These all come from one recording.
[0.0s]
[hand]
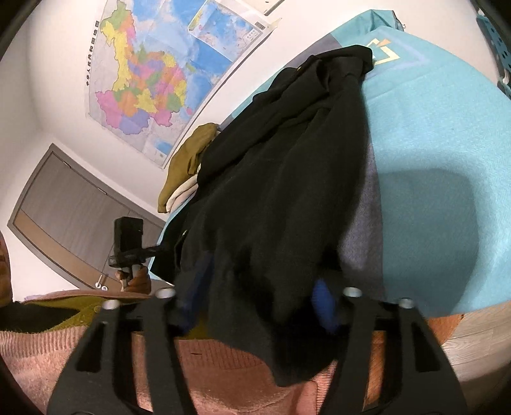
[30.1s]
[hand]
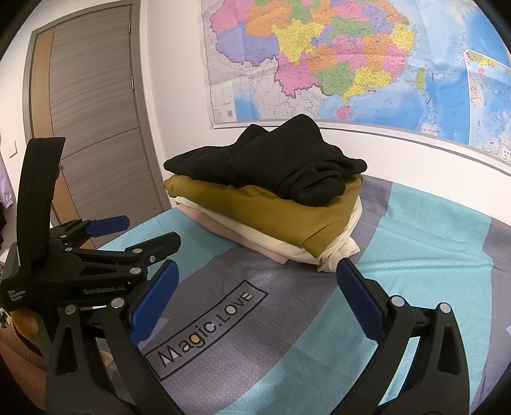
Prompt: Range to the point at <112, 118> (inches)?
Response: approximately 35.5 inches

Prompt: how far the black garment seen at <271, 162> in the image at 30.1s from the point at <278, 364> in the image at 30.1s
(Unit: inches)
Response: approximately 9.0 inches

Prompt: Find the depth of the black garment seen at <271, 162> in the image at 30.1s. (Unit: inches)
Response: approximately 9.9 inches

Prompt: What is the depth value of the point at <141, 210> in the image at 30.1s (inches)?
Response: approximately 47.8 inches

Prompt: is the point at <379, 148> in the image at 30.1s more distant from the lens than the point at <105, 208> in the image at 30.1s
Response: no

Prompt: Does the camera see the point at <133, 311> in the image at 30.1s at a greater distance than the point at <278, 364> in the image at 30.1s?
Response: no

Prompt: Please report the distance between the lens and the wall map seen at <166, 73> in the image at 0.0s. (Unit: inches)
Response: approximately 20.5 inches

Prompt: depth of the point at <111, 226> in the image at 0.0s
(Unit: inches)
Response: approximately 52.4 inches

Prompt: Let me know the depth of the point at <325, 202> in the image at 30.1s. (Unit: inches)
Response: approximately 8.9 inches

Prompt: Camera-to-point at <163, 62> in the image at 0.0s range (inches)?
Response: approximately 18.9 inches

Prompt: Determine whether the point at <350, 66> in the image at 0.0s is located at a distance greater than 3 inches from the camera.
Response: yes

